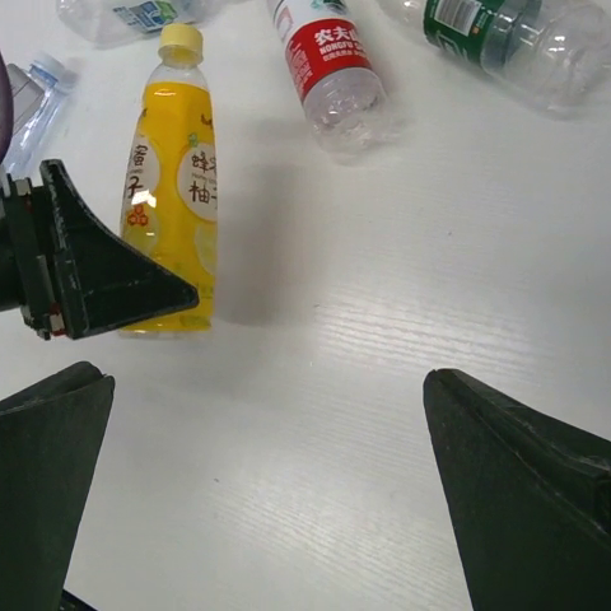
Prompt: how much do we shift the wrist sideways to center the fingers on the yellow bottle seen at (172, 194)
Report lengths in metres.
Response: 0.063 metres to the left

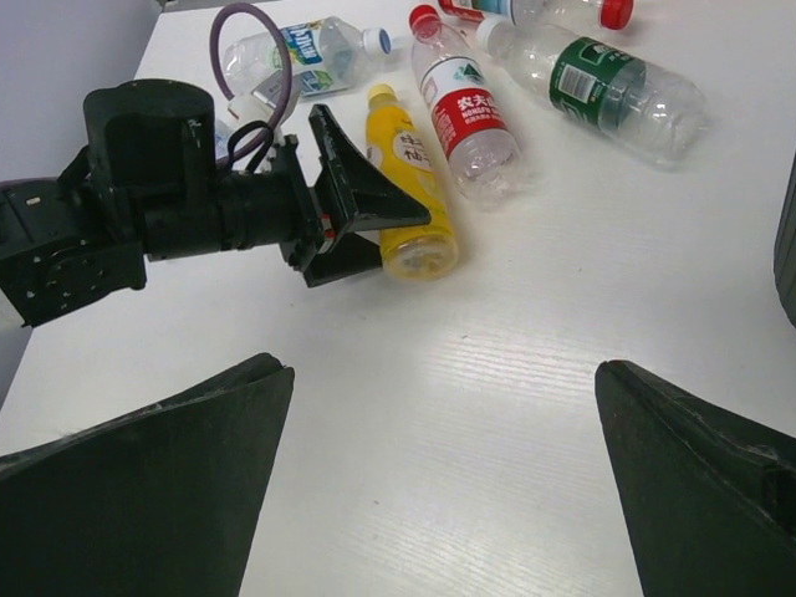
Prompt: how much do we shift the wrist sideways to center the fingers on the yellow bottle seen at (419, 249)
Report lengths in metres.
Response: 0.024 metres to the left

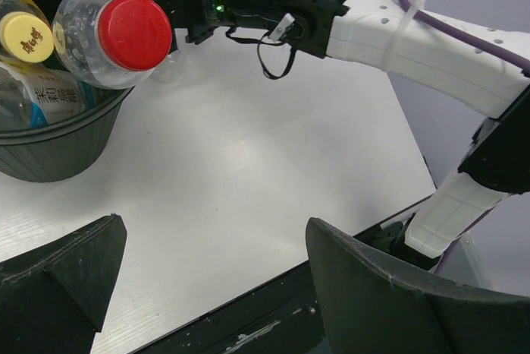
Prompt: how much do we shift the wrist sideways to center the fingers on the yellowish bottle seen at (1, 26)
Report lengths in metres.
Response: 0.136 metres to the left

